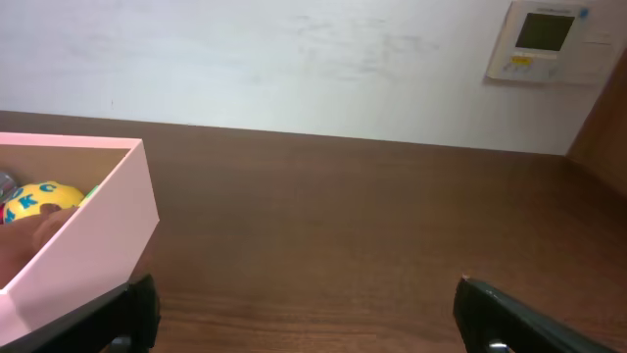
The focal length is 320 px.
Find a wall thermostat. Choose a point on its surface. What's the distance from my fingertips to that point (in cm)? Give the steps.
Where the fingertips would meet: at (310, 292), depth ≈ 9.5 cm
Wall thermostat: at (542, 39), depth ≈ 52.0 cm
Ahead = object depth − fingertip depth = 52.0 − 9.5 = 42.5 cm
Right of the fingertips ≈ 38.3 cm
Down from the fingertips ≈ -25.9 cm
Distance = √(ahead² + right² + down²) = √(42.5² + 38.3² + (-25.9)²) = 62.8 cm
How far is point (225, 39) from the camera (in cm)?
53.8
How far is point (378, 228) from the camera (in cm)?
39.0
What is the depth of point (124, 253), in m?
0.288
